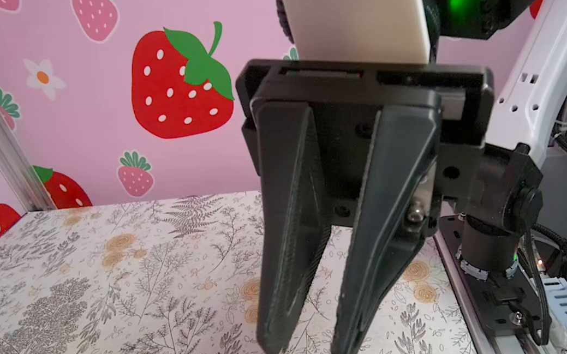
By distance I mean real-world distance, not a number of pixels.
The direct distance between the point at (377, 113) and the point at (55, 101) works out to 73.3 cm.
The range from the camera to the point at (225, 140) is 71.6 cm.
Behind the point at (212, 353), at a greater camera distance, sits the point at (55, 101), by 33.3 cm.
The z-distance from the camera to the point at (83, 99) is 71.6 cm.
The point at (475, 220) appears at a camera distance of 37.8 cm.
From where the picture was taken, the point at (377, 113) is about 12.9 cm away.
